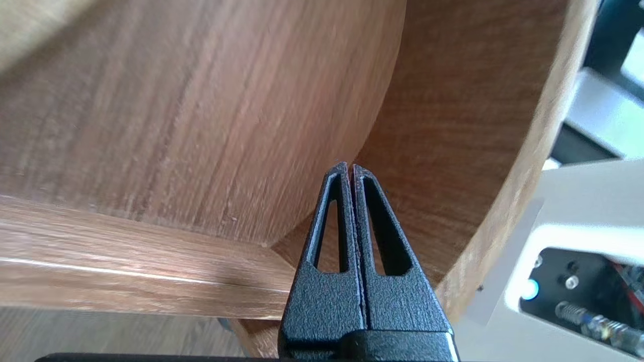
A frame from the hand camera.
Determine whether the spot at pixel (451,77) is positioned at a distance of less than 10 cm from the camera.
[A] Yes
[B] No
B
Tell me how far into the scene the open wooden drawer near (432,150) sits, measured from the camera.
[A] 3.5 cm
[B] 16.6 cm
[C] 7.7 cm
B
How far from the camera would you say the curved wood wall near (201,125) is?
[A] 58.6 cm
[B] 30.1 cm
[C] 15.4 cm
C
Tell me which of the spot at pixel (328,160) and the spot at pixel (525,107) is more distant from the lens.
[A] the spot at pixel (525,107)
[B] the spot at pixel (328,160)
B
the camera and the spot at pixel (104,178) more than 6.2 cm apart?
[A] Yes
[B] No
A
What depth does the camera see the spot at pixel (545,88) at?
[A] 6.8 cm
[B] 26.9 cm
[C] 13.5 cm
C
